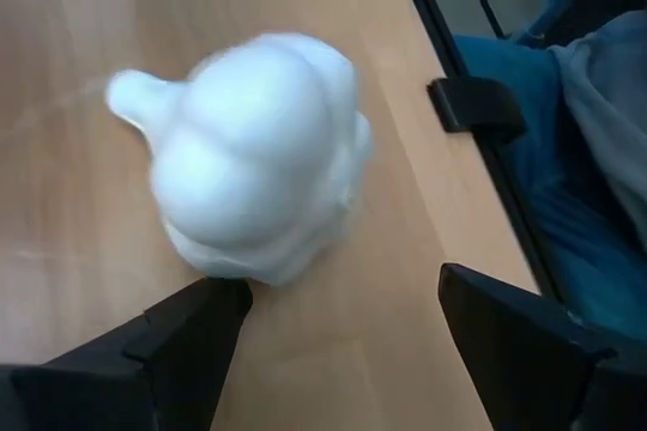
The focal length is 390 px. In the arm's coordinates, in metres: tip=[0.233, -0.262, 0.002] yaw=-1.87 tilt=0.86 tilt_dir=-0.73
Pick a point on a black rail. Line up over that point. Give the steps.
Black rail: pixel (481, 108)
Where the gripper would land: (324, 293)
Gap right in the picture ≈ 0.075 m
Gap up in the picture ≈ 0.087 m
Picture right, in the arm's axes = (cos(yaw), sin(yaw)) = (cos(-1.87), sin(-1.87)) = (-0.295, -0.956)
Picture up, in the arm's axes = (-sin(yaw), cos(yaw)) = (0.956, -0.295)
Move = gap right * picture right + gap up * picture up = 0.075 * (-0.295, -0.956) + 0.087 * (0.956, -0.295) = (0.061, -0.097) m
New position = tip + move = (0.233, -0.262) + (0.061, -0.097) = (0.294, -0.359) m
Length of the move = sqrt(0.061^2 + (-0.097)^2) = 0.115 m
Lined up already (within 0.02 m)? 0.115 >= 0.02, so no
